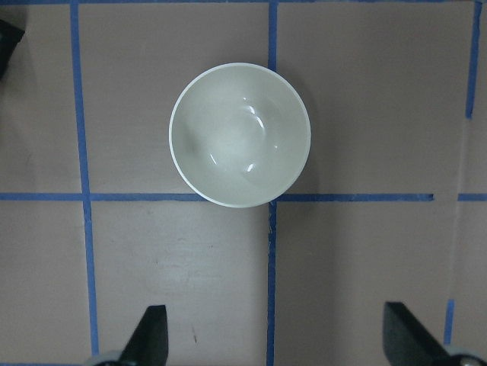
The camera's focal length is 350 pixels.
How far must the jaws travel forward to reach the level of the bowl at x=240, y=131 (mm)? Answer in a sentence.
Along where the gripper points, the separation between its tips and the bowl at x=240, y=131 is 294 mm.

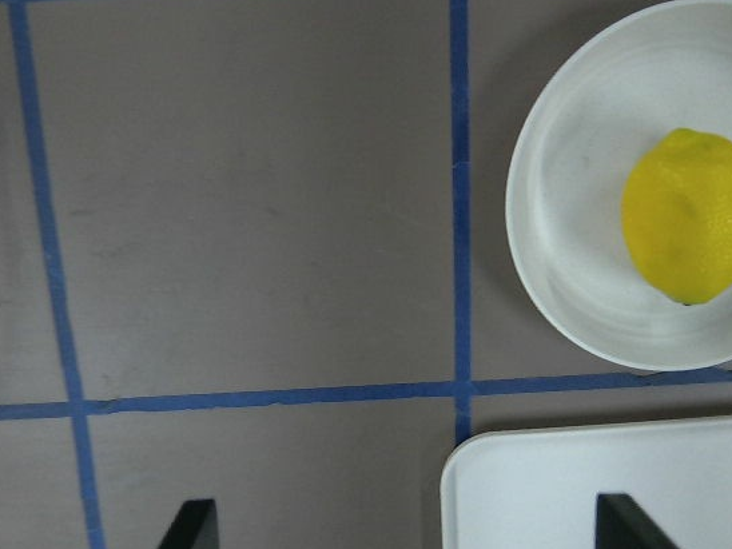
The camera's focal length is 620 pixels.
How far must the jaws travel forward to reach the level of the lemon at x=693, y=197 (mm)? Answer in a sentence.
Along where the gripper points, the separation between its tips and the lemon at x=693, y=197 is 144 mm.

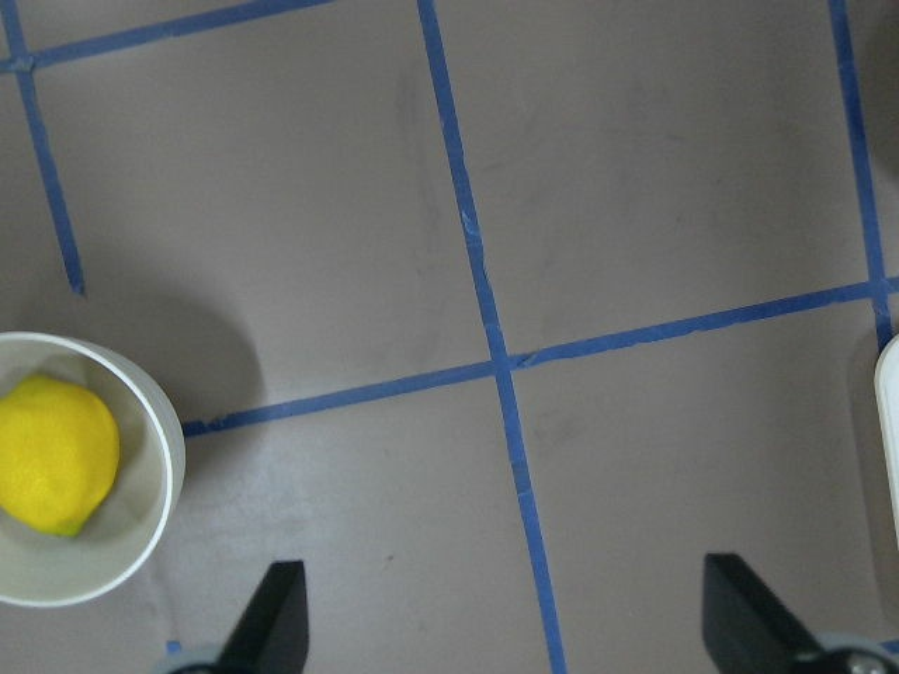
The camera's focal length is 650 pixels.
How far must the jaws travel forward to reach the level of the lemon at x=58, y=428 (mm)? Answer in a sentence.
Along where the gripper points, the separation between its tips and the lemon at x=58, y=428 is 197 mm.

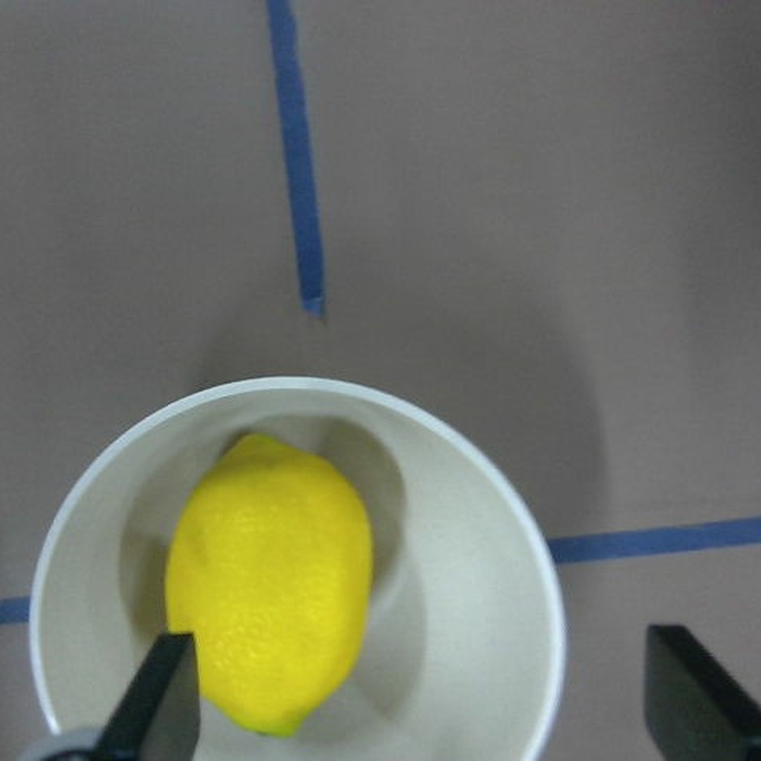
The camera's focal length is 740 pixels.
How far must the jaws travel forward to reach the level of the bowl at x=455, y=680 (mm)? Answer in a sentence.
Along where the gripper points, the separation between its tips and the bowl at x=455, y=680 is 83 mm.

